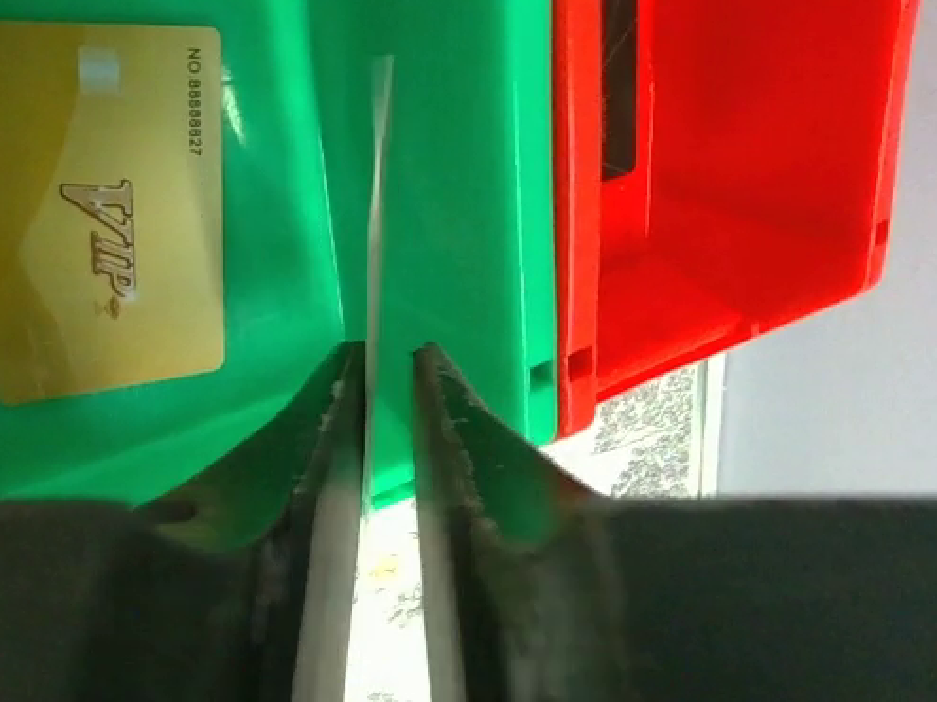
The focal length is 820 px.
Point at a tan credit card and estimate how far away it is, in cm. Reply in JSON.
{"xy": [95, 95], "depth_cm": 18.1}
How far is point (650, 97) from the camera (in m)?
0.262
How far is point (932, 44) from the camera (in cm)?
27.7
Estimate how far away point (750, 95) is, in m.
0.234
